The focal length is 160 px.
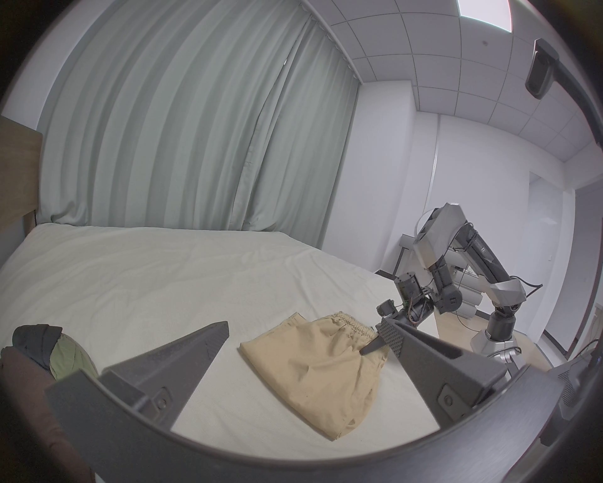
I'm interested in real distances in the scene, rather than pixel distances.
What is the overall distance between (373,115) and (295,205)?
5.687ft

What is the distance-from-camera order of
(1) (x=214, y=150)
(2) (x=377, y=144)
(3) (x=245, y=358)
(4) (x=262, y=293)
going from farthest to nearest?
1. (2) (x=377, y=144)
2. (1) (x=214, y=150)
3. (4) (x=262, y=293)
4. (3) (x=245, y=358)

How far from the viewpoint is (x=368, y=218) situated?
1964 millimetres

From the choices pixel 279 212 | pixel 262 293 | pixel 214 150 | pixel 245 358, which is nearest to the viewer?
pixel 245 358

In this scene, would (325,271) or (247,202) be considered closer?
(325,271)

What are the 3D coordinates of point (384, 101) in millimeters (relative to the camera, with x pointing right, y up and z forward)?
(1172, 1973, 1688)

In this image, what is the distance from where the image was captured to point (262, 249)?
99.5 centimetres

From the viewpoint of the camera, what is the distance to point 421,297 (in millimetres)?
320

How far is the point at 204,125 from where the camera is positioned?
82.7 cm

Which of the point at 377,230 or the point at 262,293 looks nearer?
the point at 262,293

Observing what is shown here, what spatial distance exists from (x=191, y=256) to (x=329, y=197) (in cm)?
184.7

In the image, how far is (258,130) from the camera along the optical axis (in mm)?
1104

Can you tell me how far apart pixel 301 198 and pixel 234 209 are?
0.798 m

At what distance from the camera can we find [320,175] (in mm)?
1858

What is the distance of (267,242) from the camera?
3.874ft

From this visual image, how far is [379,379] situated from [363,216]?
1.931 meters

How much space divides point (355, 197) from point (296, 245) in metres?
1.189

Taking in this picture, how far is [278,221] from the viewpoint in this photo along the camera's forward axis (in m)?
1.652

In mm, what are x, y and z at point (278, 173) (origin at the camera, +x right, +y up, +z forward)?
(-208, 622, 1421)

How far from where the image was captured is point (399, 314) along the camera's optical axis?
1.039ft

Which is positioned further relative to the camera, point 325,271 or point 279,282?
point 325,271

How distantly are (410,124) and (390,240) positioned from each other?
5.887ft

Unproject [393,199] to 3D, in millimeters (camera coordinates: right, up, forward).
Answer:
(1156, 533, 1857)
